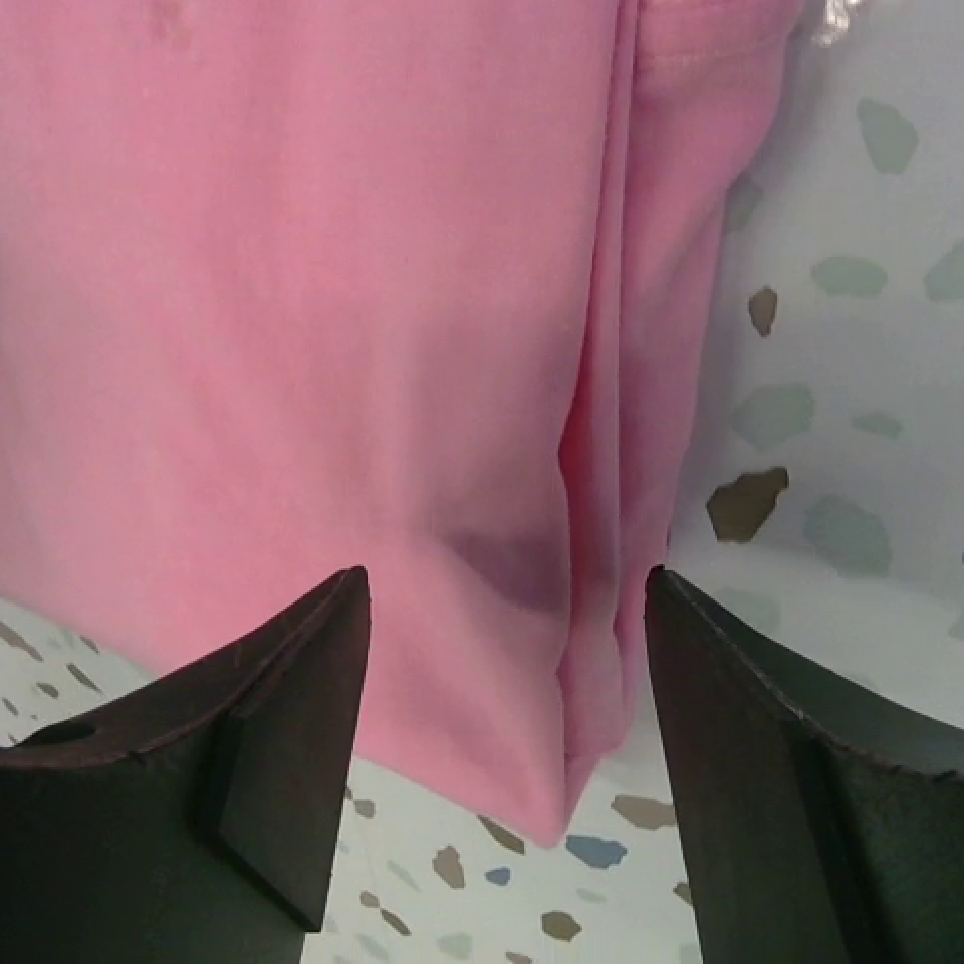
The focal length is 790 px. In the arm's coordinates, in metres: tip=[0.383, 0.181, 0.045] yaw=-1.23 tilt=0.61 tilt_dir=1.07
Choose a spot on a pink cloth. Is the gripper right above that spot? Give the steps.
Pink cloth: pixel (338, 290)
Going straight down, the gripper lands at: (534, 556)
Error right in the image ≈ -0.045 m
Error up in the image ≈ 0.049 m
Image right, in the arm's axes = (cos(yaw), sin(yaw)) = (cos(-1.23), sin(-1.23)) = (0.334, -0.942)
Image up, in the arm's axes = (-sin(yaw), cos(yaw)) = (0.942, 0.334)
Move = error right · image right + error up · image up = -0.045 · (0.334, -0.942) + 0.049 · (0.942, 0.334) = (0.031, 0.059) m
Goal = tip + move = (0.383, 0.181) + (0.031, 0.059) = (0.414, 0.240) m
Length of the move = √(0.031² + 0.059²) = 0.067 m
Lined up (within 0.02 m)? 0.067 ≥ 0.02, so no
